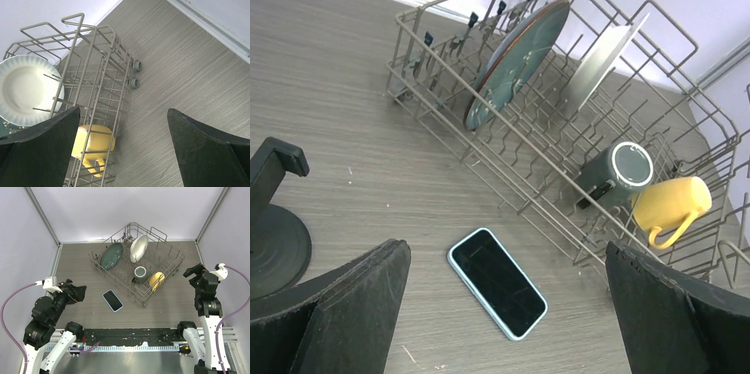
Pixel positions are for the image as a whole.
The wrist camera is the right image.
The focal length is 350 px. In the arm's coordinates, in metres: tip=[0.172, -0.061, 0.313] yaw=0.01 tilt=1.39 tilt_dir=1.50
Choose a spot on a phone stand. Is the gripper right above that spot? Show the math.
Phone stand: at (264, 230)
Spot straight below the gripper: (394, 336)
Error right in the picture ≈ -0.152 m
Error up in the picture ≈ 0.096 m
Picture right, in the arm's axes = (cos(yaw), sin(yaw)) = (cos(0.01), sin(0.01)) = (1.000, 0.010)
Picture up, in the arm's axes = (-sin(yaw), cos(yaw)) = (-0.010, 1.000)
Move = error right × picture right + error up × picture up = -0.152 × (1.000, 0.010) + 0.096 × (-0.010, 1.000) = (-0.153, 0.094) m
Target = tip + move = (0.172, -0.061) + (-0.153, 0.094) = (0.019, 0.033) m
Length of the move = √((-0.153)² + 0.094²) = 0.180 m
Lined up (within 0.02 m)? 0.180 ≥ 0.02, so no
